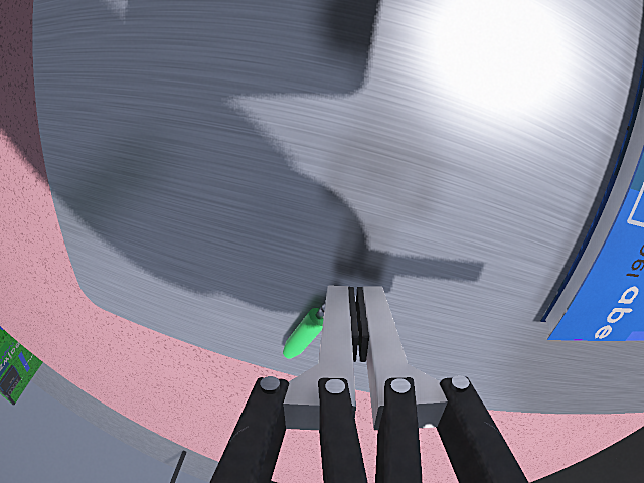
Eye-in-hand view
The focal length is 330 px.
What's the camera depth reading for the plug at 304,332?
Options: 5.3 inches | 2.7 inches
5.3 inches
What's the camera depth reading for point 134,320?
Options: 3.2 inches | 6.7 inches
6.7 inches
What's the camera depth reading for point 490,329?
Options: 9.6 inches | 5.1 inches
5.1 inches
What's the camera depth reading for point 210,419?
Options: 4.8 inches | 9.3 inches
9.3 inches
